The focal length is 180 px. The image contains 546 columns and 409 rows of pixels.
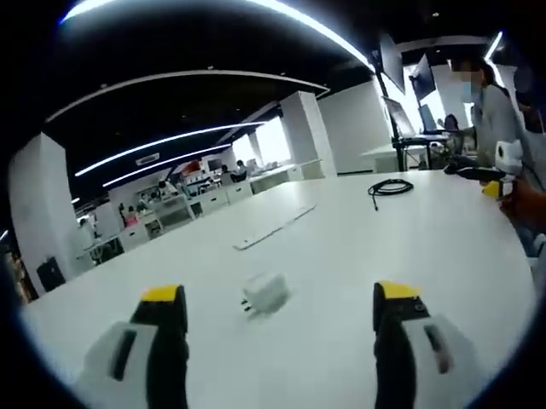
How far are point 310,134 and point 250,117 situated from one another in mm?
2115

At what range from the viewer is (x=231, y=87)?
3086mm

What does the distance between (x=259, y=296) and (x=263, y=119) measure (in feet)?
19.953

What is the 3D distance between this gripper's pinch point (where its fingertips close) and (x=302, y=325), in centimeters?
10.4

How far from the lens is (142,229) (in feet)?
5.522

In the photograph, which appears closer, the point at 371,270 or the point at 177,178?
the point at 371,270

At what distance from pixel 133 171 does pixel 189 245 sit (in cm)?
620.4

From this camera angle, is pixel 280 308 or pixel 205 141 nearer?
pixel 280 308

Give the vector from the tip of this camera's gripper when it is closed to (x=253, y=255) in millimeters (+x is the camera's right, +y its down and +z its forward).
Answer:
(-46, 61, 251)

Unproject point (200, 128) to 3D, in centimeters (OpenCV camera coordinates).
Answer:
(-217.3, -215.0, 448.8)

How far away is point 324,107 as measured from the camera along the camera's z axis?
4872mm

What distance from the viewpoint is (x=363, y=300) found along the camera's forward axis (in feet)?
0.571

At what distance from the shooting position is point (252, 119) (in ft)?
17.485

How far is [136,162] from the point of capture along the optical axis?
437.8cm

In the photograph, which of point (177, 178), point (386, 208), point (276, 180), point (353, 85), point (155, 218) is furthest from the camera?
point (177, 178)

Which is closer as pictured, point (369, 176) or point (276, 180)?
point (369, 176)

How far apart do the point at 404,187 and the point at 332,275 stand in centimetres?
42.5

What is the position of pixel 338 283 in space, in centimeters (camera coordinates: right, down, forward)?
(8.6, 11.0, 22.0)

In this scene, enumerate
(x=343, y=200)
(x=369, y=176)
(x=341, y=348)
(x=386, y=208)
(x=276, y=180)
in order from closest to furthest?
(x=341, y=348) → (x=386, y=208) → (x=343, y=200) → (x=369, y=176) → (x=276, y=180)

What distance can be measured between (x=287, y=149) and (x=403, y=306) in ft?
18.648

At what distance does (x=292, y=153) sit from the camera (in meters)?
5.042

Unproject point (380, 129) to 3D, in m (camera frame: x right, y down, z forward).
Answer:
(2.753, -1.951, 3.900)

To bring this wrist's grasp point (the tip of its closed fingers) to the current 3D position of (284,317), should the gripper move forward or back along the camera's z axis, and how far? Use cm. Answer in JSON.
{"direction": "forward", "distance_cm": 6.4}

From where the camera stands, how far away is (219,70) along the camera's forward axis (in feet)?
7.263

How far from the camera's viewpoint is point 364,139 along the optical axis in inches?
170.09

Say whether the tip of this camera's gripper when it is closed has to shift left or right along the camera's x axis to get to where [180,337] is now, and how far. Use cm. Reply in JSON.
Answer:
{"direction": "left", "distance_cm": 4.0}

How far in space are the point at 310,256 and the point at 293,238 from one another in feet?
0.322
